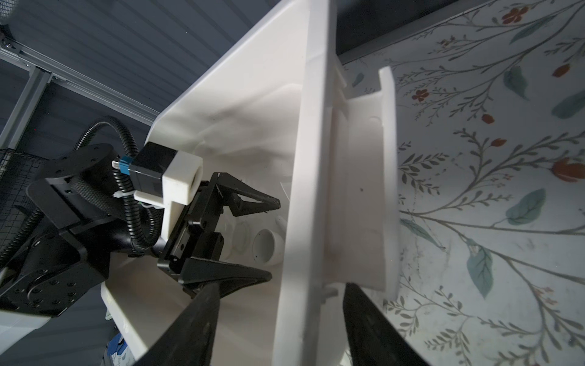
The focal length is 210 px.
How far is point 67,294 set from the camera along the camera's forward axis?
8.34 inches

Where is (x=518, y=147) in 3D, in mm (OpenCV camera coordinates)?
(193, -24, 167)

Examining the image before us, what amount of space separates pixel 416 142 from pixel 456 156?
0.037m

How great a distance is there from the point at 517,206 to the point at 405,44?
0.207m

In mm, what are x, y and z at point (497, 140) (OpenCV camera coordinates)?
(187, -30, 177)

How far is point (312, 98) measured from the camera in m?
0.099

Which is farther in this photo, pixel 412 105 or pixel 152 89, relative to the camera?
pixel 152 89

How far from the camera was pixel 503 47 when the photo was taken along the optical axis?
191 mm

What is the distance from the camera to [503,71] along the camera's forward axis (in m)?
0.187

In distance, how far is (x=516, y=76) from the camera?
18.0 cm

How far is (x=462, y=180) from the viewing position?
7.27 inches

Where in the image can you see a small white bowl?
(268, 245)

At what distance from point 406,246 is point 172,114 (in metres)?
0.327

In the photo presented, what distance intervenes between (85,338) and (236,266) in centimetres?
83.4

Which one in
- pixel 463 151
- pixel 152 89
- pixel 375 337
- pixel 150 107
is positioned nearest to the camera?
pixel 375 337

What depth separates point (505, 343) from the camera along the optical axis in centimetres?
14.5

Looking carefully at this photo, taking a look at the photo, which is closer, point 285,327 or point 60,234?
point 285,327

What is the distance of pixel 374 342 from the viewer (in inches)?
2.67
